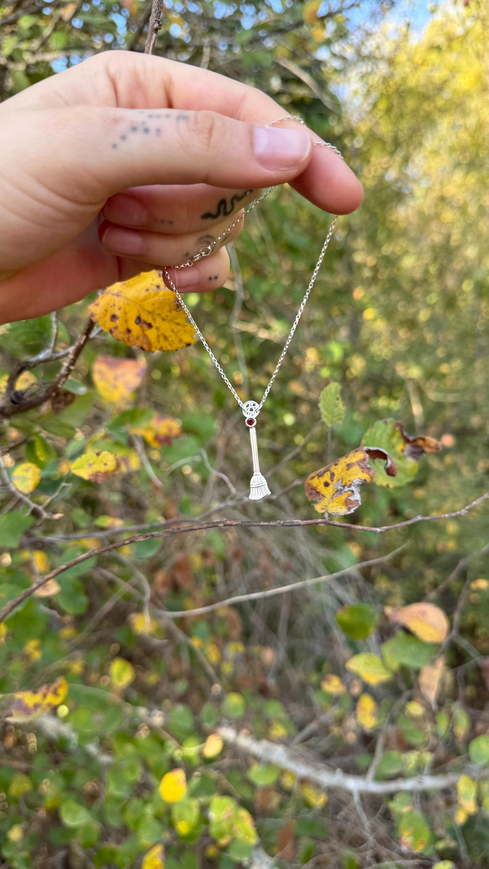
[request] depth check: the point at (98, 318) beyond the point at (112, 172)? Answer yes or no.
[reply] Yes
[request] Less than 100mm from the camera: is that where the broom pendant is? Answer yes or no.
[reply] No
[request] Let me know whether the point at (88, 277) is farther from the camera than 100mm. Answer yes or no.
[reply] Yes
